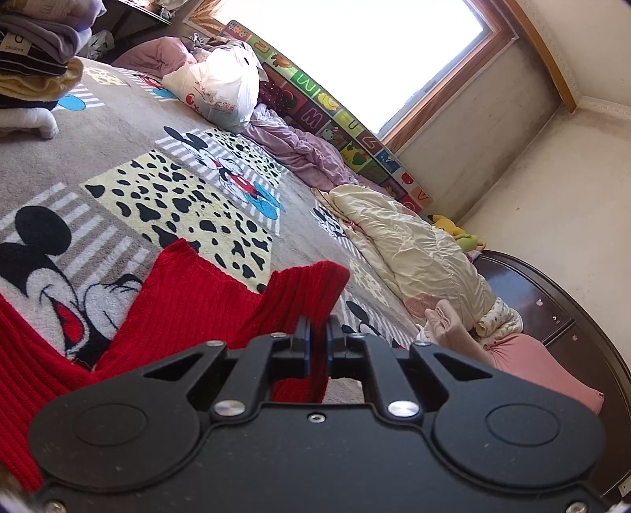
Input: Give me the depth of the red sweater at [189, 300]. I need it in centimeters. Leave out the unit.
Output: 29.1
Input: Which of pixel [443, 16] and the blanket at [118, 130] is at the front, depth-wise?
Output: blanket at [118, 130]
Input: Pixel [395, 85] farther than pixel [547, 318] by? I need it in centimeters. Leave out the unit.
Output: 60.0
Input: Tell me the distance between the camera and pixel [133, 264]. I need it in centimeters. Leave out the unit.
Output: 27.1
Input: What's the z-distance of pixel [115, 307] from the camera? I need it in centimeters. Leave out the unit.
Output: 21.9
Input: How far is pixel [529, 231] from where the picture was taken? I need it in centimeters. Leave out the unit.
Output: 140.2
